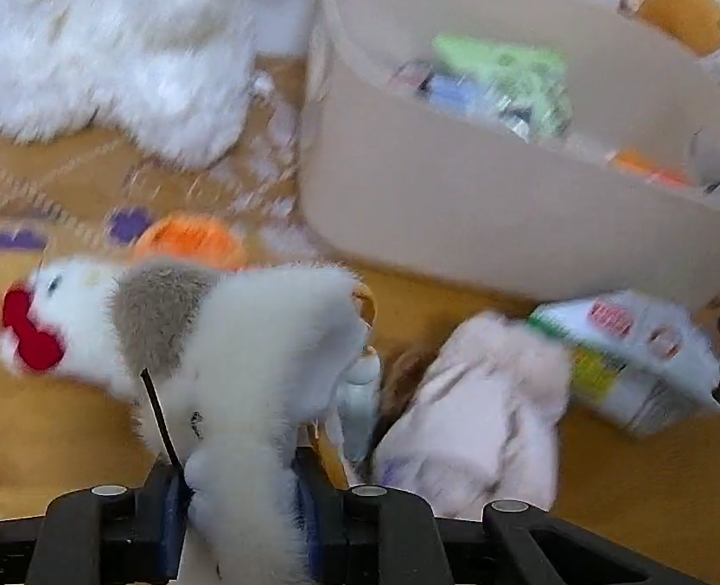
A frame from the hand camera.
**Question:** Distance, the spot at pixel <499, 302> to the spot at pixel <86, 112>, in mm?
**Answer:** about 258 millimeters

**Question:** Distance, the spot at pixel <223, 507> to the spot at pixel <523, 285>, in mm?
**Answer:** about 258 millimeters

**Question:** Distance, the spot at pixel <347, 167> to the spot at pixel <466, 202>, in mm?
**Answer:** about 57 millimeters

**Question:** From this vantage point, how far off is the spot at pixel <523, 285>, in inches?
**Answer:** about 13.5 inches

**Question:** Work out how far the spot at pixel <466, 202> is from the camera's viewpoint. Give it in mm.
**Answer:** about 294 millimeters

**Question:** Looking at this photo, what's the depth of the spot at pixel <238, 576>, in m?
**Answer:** about 0.118 meters

